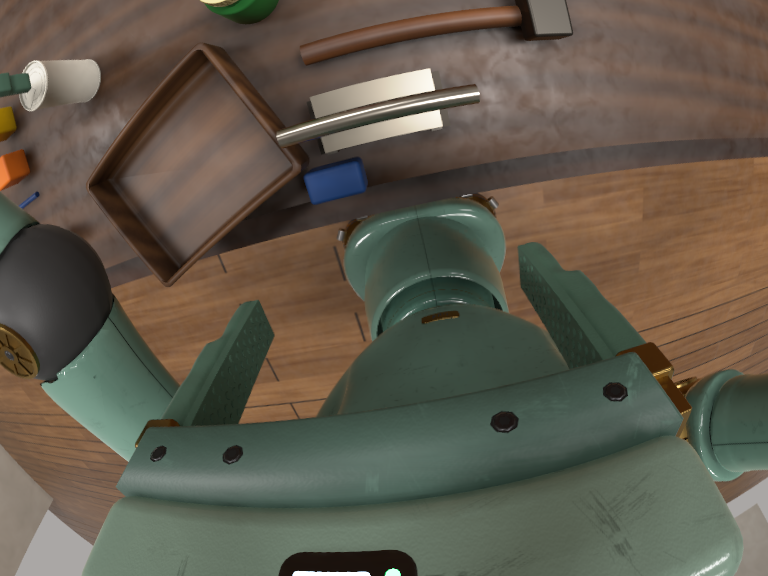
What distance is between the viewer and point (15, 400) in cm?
190.6

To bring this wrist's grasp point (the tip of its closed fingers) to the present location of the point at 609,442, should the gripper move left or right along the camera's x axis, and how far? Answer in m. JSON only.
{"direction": "right", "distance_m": 0.033}

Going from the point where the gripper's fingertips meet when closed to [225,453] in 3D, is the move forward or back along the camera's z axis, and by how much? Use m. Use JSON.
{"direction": "back", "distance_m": 0.091}

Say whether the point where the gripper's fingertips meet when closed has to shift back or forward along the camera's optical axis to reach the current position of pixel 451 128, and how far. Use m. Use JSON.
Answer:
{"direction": "forward", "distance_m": 0.215}

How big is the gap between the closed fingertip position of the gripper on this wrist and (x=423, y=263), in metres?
0.609

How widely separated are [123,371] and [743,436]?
43.1cm

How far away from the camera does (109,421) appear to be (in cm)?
17.0

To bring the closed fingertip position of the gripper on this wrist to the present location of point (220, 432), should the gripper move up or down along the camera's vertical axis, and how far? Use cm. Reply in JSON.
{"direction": "down", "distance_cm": 2.8}

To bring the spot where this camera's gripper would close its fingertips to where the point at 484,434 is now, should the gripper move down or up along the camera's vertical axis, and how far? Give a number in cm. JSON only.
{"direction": "down", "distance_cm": 2.2}

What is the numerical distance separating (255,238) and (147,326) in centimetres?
135.2

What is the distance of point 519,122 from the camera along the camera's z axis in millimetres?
360

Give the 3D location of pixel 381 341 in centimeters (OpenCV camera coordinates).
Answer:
(-0.4, 8.3, 56.9)

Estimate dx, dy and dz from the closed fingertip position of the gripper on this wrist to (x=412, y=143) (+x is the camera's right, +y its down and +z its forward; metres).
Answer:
(0.029, -0.158, 0.224)

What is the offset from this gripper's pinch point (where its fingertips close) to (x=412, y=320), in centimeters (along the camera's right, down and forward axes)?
(4.4, 5.0, 43.3)

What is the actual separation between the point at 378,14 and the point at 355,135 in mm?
146

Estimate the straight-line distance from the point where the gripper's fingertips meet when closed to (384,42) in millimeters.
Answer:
291

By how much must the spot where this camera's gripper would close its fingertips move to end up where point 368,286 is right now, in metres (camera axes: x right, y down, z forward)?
(-0.039, -0.006, 0.723)

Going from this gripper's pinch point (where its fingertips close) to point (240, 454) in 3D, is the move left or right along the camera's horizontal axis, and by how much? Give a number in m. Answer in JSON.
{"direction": "left", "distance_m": 0.029}

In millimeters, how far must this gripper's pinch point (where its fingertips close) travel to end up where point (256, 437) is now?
96

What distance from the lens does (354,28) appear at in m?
0.316
